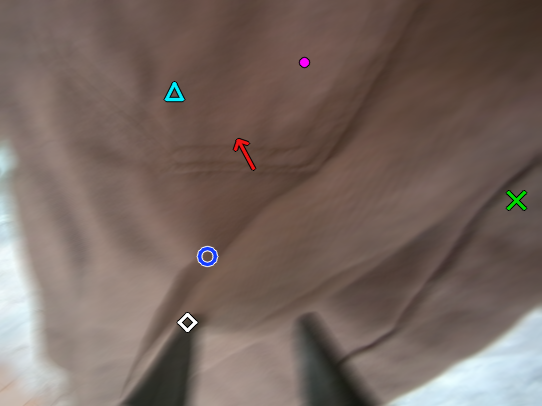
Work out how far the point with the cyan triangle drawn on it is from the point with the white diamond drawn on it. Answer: About 8.2 cm.
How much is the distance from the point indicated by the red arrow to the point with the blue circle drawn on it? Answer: About 5.5 cm.
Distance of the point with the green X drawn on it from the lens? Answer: About 7.3 cm.
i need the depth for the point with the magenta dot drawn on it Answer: About 7.1 cm.
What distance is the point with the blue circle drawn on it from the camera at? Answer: About 10.8 cm.
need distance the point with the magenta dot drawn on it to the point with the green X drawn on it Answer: About 7.1 cm.
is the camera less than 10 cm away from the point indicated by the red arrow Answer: Yep.
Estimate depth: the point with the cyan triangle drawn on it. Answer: About 8.1 cm.
